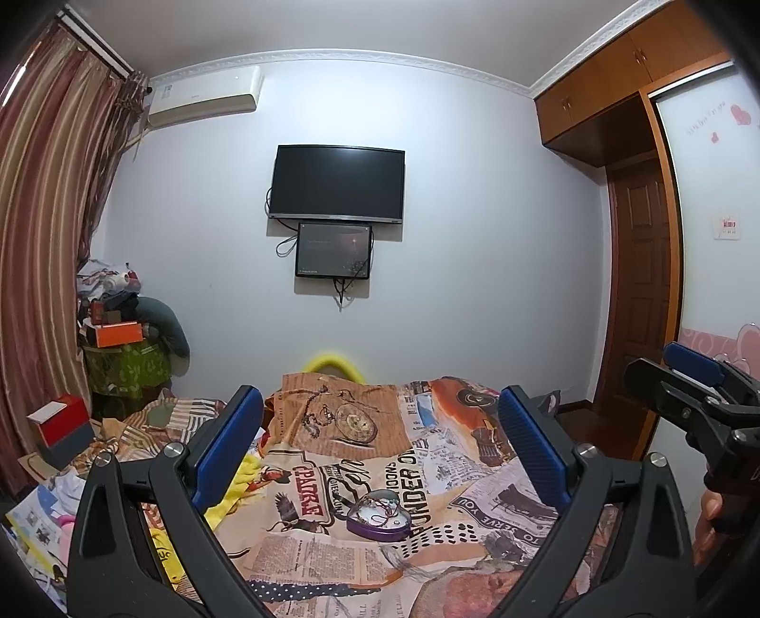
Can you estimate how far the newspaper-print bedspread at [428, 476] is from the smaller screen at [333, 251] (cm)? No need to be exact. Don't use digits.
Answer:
One hundred twenty-four centimetres
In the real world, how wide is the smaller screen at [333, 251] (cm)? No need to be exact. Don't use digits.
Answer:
Thirty-nine centimetres
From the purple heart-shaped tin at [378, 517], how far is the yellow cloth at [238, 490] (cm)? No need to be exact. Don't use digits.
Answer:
Twenty-eight centimetres
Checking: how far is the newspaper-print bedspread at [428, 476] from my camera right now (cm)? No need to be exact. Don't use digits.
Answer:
Fifty-one centimetres
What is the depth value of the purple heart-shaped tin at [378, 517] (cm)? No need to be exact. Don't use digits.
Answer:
Thirty-eight centimetres
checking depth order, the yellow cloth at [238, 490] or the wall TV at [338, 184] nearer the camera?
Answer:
The yellow cloth
